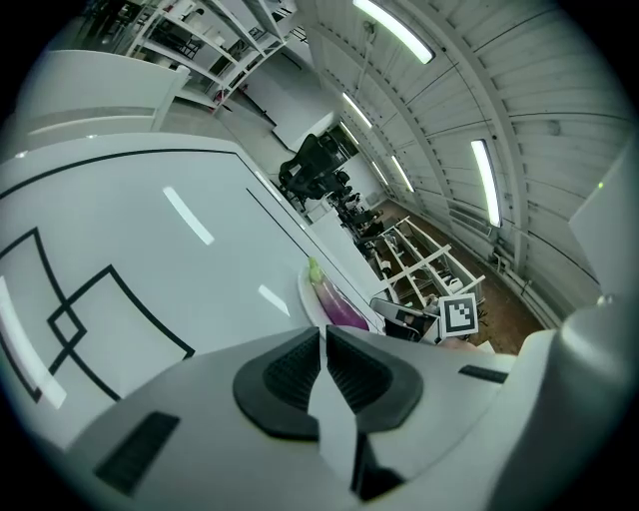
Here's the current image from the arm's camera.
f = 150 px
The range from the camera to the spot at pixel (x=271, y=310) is 174 millimeters.
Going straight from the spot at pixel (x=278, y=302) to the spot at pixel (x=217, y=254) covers 97 millimeters.
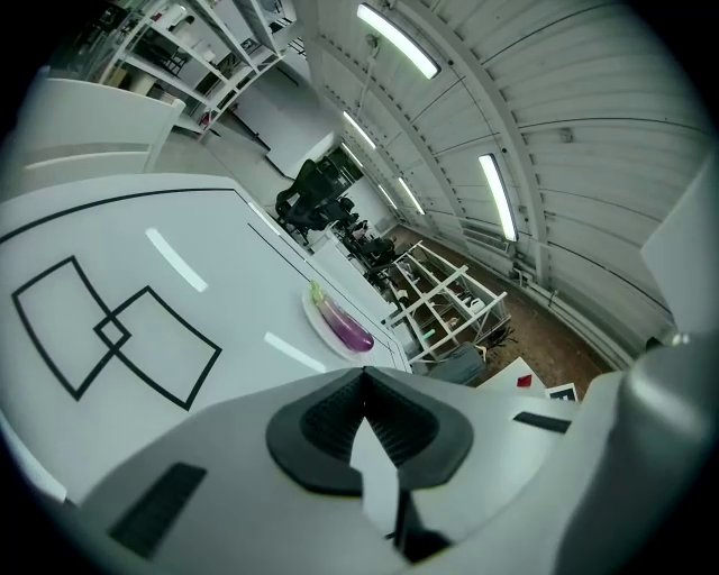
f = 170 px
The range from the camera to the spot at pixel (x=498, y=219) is 2324 millimeters.
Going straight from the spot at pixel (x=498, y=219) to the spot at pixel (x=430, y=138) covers 1841 millimeters.
